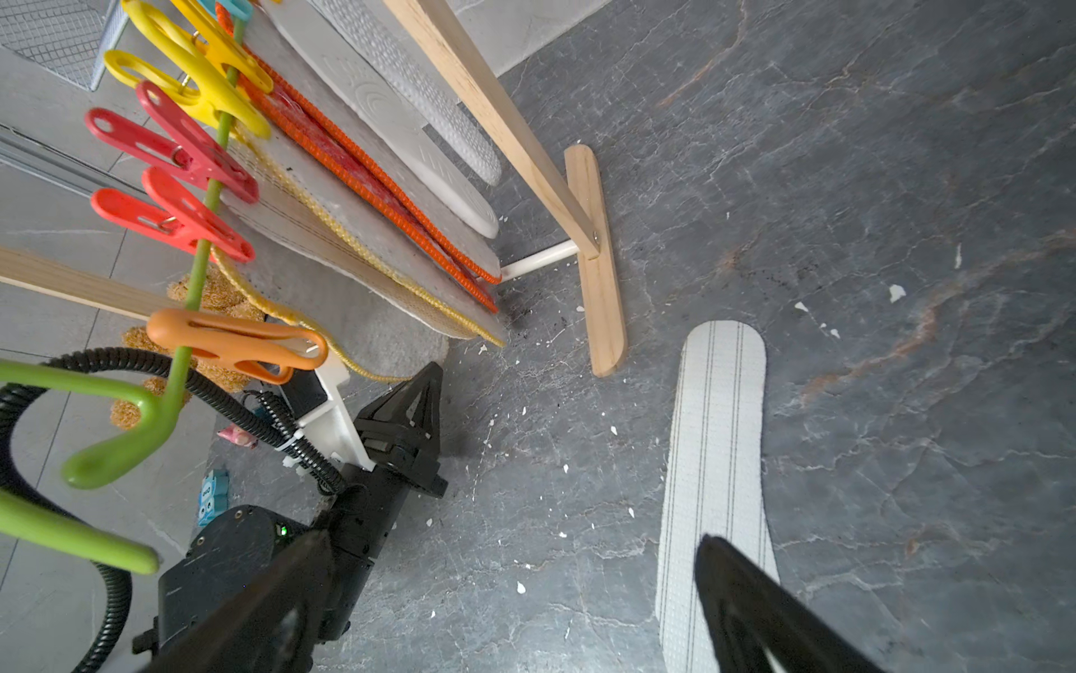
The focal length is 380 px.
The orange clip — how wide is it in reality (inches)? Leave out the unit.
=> 0.8
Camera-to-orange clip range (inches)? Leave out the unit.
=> 5.8
